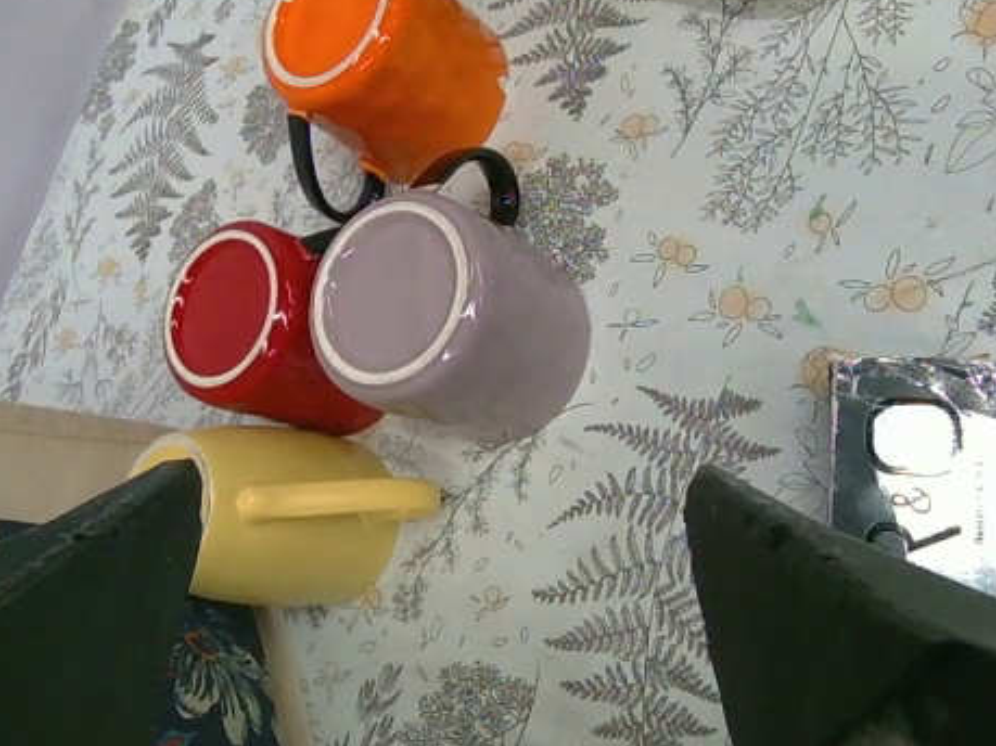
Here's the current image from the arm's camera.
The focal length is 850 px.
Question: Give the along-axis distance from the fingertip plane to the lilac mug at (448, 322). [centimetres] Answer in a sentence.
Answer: For the fingertips to be even with the lilac mug at (448, 322), the arm must advance 12.4 centimeters.

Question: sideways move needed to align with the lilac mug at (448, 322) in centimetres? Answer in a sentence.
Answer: The side-to-side move that centers the gripper on the lilac mug at (448, 322) is 0.1 centimeters right.

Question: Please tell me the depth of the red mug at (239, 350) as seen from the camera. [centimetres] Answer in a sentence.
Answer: The camera sees the red mug at (239, 350) at a depth of 35.0 centimeters.

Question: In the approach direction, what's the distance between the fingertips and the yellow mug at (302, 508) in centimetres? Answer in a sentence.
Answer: Depth-wise, along the approach, the yellow mug at (302, 508) lies in front of the fingers by 9.1 centimeters.

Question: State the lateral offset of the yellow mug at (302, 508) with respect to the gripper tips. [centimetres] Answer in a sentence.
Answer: The horizontal offset in the image from the tool tip to the yellow mug at (302, 508) is 5.5 centimeters left.

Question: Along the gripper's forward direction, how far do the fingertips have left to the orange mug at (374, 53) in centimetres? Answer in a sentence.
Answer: The fingertips would draw level with the orange mug at (374, 53) after a forward move of 24.3 centimeters.

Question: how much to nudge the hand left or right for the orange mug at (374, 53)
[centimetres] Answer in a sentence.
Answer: The TCP must translate sideways to align with the orange mug at (374, 53), by 3.0 centimeters left.

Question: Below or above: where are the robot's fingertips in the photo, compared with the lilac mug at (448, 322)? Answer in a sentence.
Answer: In the photo, the robot's fingertips are below the lilac mug at (448, 322).

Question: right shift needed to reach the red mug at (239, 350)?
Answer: No.

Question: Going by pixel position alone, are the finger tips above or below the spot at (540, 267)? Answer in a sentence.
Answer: The finger tips appear below the spot at (540, 267) in the image.

